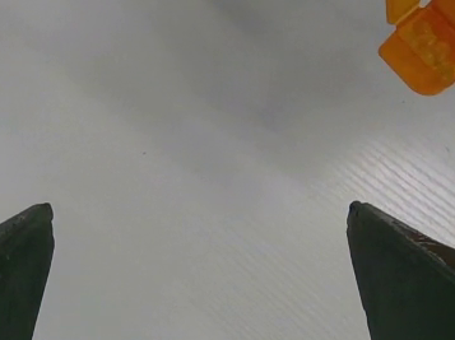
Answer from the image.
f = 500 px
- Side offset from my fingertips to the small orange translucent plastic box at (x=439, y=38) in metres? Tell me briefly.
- 0.119 m to the right, roughly.
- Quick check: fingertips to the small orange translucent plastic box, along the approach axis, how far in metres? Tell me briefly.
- 0.123 m or so.
